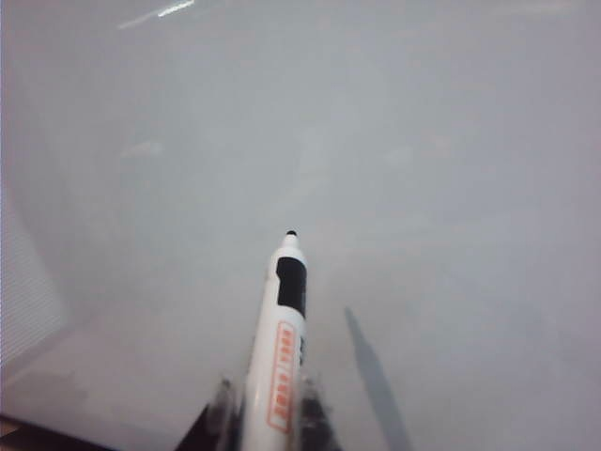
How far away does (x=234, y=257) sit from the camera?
29.8 cm

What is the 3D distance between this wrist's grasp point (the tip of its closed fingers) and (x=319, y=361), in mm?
200

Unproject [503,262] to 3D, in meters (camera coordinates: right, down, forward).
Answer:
(0.094, 0.018, 0.205)

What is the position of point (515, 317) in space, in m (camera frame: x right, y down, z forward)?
(0.103, 0.046, 0.211)

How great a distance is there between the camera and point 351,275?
9.85 inches

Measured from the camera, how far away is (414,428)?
0.269 m

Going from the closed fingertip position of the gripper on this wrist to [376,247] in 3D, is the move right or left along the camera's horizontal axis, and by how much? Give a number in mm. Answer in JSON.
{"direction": "right", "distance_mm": 48}

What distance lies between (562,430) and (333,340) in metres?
0.131

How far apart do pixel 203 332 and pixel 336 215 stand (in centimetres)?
16.7

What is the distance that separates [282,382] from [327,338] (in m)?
0.181

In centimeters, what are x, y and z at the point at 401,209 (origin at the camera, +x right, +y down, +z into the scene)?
(5.0, -0.8, 22.3)

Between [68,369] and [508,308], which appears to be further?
[68,369]

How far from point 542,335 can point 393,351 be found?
0.081 metres

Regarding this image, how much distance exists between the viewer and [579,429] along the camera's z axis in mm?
216

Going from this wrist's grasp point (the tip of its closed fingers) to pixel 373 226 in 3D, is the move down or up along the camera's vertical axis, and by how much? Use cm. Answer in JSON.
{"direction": "up", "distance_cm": 3.6}

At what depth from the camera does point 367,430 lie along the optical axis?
0.946 ft

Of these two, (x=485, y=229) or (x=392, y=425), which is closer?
(x=485, y=229)

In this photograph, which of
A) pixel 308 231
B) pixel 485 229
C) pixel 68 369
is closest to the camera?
pixel 485 229

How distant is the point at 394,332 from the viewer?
0.818 feet

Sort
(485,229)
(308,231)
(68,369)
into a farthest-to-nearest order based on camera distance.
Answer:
(68,369), (308,231), (485,229)

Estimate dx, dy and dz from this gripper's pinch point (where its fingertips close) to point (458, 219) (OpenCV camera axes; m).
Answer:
(0.084, -0.039, 0.113)

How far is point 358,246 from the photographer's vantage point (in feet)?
0.794

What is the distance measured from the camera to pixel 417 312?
237mm

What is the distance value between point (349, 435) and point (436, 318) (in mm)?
122

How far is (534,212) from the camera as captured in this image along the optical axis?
0.635 feet

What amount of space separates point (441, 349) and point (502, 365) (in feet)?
0.102

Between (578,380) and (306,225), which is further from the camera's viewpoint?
(306,225)
